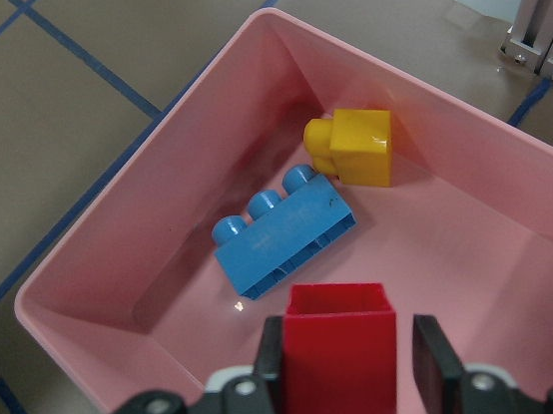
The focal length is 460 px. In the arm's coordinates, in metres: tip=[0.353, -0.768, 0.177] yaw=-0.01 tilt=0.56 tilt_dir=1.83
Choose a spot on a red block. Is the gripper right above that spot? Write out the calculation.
Red block: pixel (338, 345)
Where the gripper would land: (349, 342)
Gap right in the image ~ 0.001 m
Gap up in the image ~ -0.004 m
Image right, in the arm's axes = (cos(yaw), sin(yaw)) = (cos(-0.01), sin(-0.01)) = (1.000, -0.010)
Image up, in the arm's axes = (-sin(yaw), cos(yaw)) = (0.010, 1.000)
Move = gap right * image right + gap up * image up = 0.001 * (1.000, -0.010) + (-0.004) * (0.010, 1.000) = (0.001, -0.004) m
New position = tip + move = (0.353, -0.768) + (0.001, -0.004) = (0.354, -0.772) m
Distance to move = sqrt(0.001**2 + (-0.004)**2) = 0.004 m
Lined up (within 0.02 m)? 0.004 < 0.02, so yes
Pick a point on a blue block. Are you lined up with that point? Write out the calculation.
Blue block: pixel (284, 240)
Where the gripper would land: (349, 342)
Gap right in the image ~ -0.055 m
Gap up in the image ~ 0.077 m
Image right, in the arm's axes = (cos(yaw), sin(yaw)) = (cos(-0.01), sin(-0.01)) = (1.000, -0.010)
Image up, in the arm's axes = (-sin(yaw), cos(yaw)) = (0.010, 1.000)
Move = gap right * image right + gap up * image up = -0.055 * (1.000, -0.010) + 0.077 * (0.010, 1.000) = (-0.054, 0.078) m
New position = tip + move = (0.353, -0.768) + (-0.054, 0.078) = (0.299, -0.690) m
Distance to move = sqrt((-0.054)**2 + 0.078**2) = 0.095 m
Lined up (within 0.02 m)? 0.095 >= 0.02, so no
